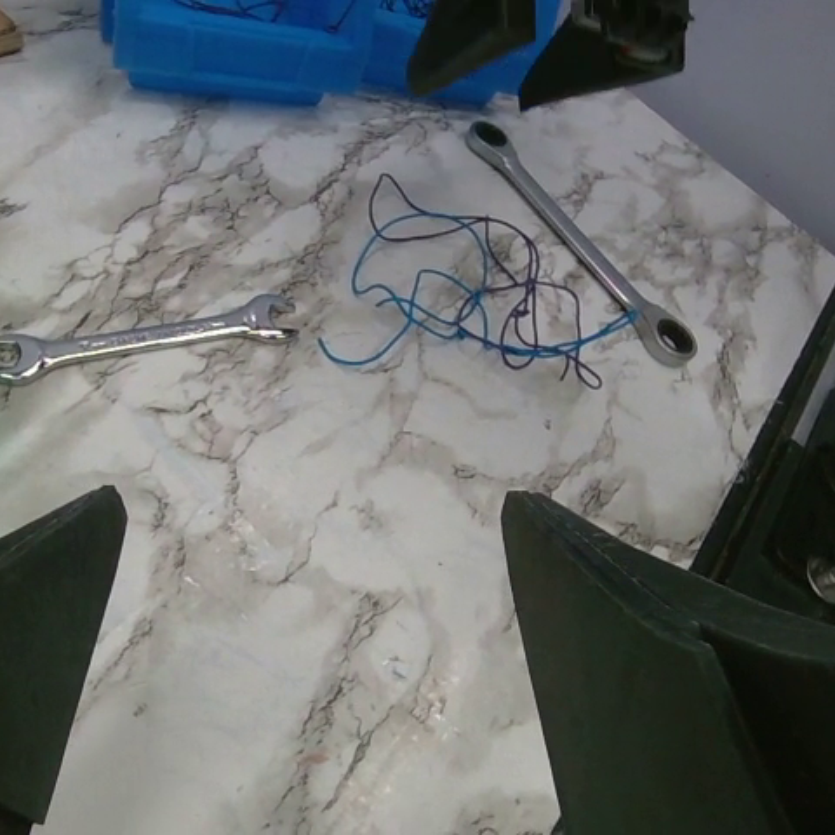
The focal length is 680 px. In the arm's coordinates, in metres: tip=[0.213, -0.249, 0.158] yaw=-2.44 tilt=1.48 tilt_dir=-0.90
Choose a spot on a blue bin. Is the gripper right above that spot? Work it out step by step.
Blue bin: pixel (176, 47)
Where the gripper would land: (216, 674)
Offset right in the image: about -0.067 m
Offset up in the image: about 0.326 m
Image right, in the arm's axes = (cos(yaw), sin(yaw)) = (cos(-2.44), sin(-2.44)) = (-0.764, -0.645)
Image up, in the arm's axes = (-sin(yaw), cos(yaw)) = (0.645, -0.764)
Move = offset right * image right + offset up * image up = -0.067 * (-0.764, -0.645) + 0.326 * (0.645, -0.764) = (0.261, -0.206) m
New position = tip + move = (0.213, -0.249) + (0.261, -0.206) = (0.474, -0.455) m
Distance to move = sqrt(0.261^2 + (-0.206)^2) = 0.333 m
Lined up (within 0.02 m)? 0.333 >= 0.02, so no
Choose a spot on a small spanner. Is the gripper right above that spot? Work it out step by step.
Small spanner: pixel (246, 322)
Where the gripper would land: (216, 674)
Offset right in the image: about -0.004 m
Offset up in the image: about 0.171 m
Image right, in the arm's axes = (cos(yaw), sin(yaw)) = (cos(-2.44), sin(-2.44)) = (-0.764, -0.645)
Image up, in the arm's axes = (-sin(yaw), cos(yaw)) = (0.645, -0.764)
Move = offset right * image right + offset up * image up = -0.004 * (-0.764, -0.645) + 0.171 * (0.645, -0.764) = (0.113, -0.128) m
New position = tip + move = (0.213, -0.249) + (0.113, -0.128) = (0.326, -0.377) m
Distance to move = sqrt(0.113^2 + (-0.128)^2) = 0.171 m
Lined up (within 0.02 m)? 0.171 >= 0.02, so no
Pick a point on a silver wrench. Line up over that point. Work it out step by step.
Silver wrench: pixel (667, 338)
Where the gripper would land: (216, 674)
Offset right in the image: about 0.280 m
Offset up in the image: about 0.241 m
Image right, in the arm's axes = (cos(yaw), sin(yaw)) = (cos(-2.44), sin(-2.44)) = (-0.764, -0.645)
Image up, in the arm's axes = (-sin(yaw), cos(yaw)) = (0.645, -0.764)
Move = offset right * image right + offset up * image up = 0.280 * (-0.764, -0.645) + 0.241 * (0.645, -0.764) = (-0.058, -0.365) m
New position = tip + move = (0.213, -0.249) + (-0.058, -0.365) = (0.155, -0.614) m
Distance to move = sqrt((-0.058)^2 + (-0.365)^2) = 0.370 m
Already lined up (within 0.02 m)? 0.370 >= 0.02, so no
